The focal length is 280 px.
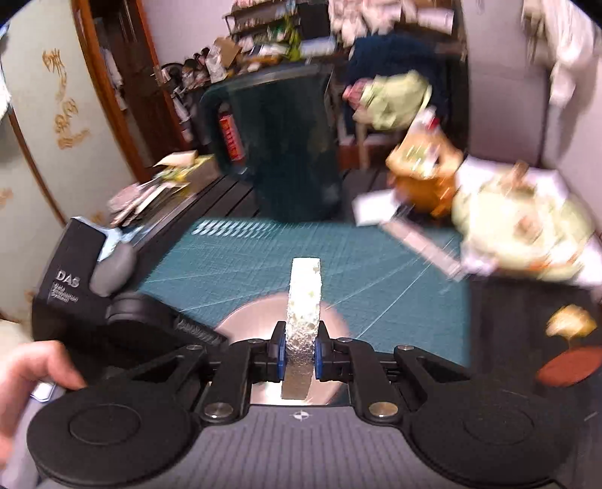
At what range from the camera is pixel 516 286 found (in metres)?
0.25

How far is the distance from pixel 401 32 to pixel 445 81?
32.7 cm

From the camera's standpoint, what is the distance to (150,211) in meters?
0.51

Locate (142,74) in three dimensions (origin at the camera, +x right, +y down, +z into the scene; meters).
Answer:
(-1.490, -1.748, 1.843)

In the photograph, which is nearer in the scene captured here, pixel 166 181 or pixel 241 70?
pixel 166 181

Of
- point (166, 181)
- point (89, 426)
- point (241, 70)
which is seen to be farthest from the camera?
point (241, 70)

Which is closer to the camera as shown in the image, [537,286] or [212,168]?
[537,286]

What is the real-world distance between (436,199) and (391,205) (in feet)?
0.22

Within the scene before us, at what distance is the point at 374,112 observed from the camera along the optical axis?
1.01 metres

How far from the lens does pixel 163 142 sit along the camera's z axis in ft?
6.86

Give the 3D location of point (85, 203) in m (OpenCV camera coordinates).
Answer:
(-1.448, -0.389, 1.414)

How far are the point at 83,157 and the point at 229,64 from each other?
1.24 meters

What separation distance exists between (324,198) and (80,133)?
6.190 ft

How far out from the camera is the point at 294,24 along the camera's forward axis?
138.0 centimetres

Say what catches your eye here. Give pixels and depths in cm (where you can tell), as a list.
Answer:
- bowl [263, 320]
- black box [72, 278]
- white sponge [303, 297]: 11.2 cm
- dark green container [278, 151]: 36.5 cm

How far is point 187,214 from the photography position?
47.2cm

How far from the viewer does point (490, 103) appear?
1143mm

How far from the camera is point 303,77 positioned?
303 millimetres
